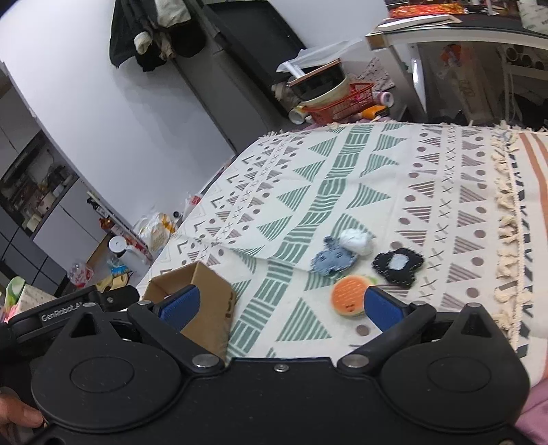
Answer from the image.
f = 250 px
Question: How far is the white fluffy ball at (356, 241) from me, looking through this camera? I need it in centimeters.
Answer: 32.4 cm, roughly.

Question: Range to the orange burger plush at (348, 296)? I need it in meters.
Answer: 0.283 m, roughly.

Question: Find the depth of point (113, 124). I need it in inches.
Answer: It's 46.3 in away.

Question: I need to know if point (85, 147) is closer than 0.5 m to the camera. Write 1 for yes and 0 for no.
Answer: 0

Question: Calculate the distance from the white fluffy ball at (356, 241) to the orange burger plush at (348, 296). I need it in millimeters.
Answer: It's about 76 mm.

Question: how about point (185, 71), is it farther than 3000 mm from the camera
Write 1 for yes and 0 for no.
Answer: 0

